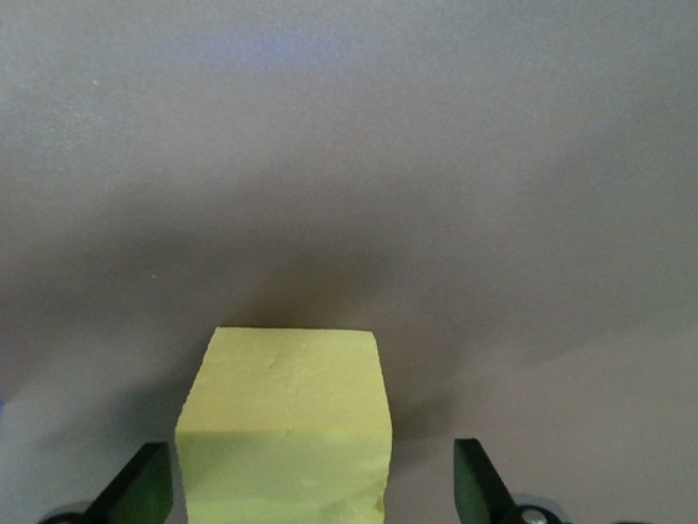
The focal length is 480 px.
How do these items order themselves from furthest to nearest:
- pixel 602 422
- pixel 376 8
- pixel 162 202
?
pixel 602 422, pixel 162 202, pixel 376 8

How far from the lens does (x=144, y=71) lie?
0.154 m

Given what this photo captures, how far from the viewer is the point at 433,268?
182mm

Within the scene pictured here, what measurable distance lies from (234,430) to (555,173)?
13.5cm

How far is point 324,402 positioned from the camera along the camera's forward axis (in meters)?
0.141

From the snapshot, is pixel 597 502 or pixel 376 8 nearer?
pixel 376 8

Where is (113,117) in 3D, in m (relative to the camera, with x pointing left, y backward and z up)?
(0.078, -0.158, 0.048)

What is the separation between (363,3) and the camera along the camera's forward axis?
0.149m

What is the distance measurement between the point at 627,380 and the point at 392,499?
0.389 ft

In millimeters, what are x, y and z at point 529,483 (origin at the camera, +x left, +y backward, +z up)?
(-85, -225, -105)

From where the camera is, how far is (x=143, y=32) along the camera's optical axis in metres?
0.150

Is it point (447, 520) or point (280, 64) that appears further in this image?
point (447, 520)

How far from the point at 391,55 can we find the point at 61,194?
122mm

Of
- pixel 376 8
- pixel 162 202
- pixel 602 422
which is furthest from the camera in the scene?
pixel 602 422

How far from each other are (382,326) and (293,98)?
0.091 m

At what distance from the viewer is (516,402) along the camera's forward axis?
207 mm

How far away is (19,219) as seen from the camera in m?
0.170

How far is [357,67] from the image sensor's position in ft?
0.510

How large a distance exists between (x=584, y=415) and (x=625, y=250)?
7.7 centimetres

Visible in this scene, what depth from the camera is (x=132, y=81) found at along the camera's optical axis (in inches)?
6.09

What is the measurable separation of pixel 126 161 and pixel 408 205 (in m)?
0.099

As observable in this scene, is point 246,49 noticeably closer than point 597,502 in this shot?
Yes

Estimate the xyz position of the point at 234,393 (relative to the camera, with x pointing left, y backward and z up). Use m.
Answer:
(0.034, -0.143, -0.040)
